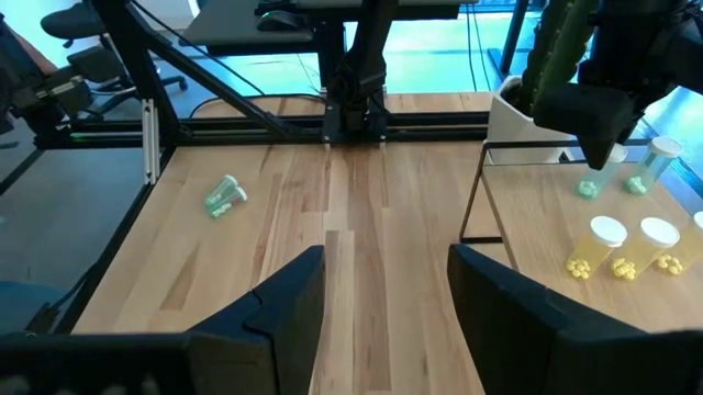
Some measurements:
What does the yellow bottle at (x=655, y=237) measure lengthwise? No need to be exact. 6 cm
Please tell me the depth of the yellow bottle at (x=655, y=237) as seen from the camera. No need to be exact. 28 cm
